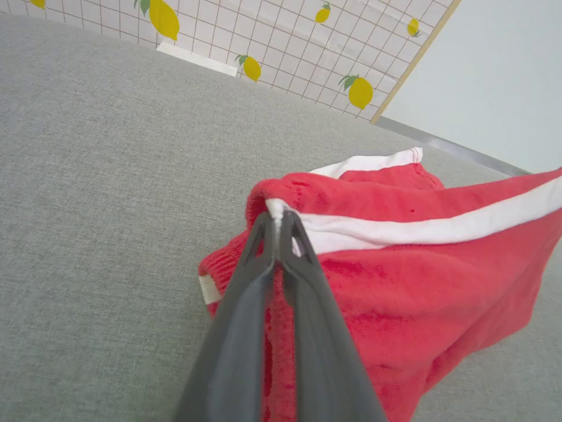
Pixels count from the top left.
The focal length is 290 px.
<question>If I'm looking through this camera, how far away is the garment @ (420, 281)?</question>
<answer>0.147 metres</answer>
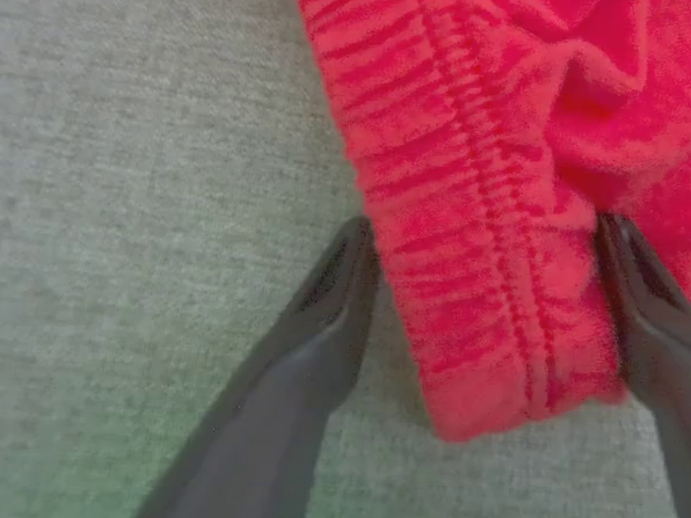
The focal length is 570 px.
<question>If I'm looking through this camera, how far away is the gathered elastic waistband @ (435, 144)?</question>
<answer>0.080 metres</answer>
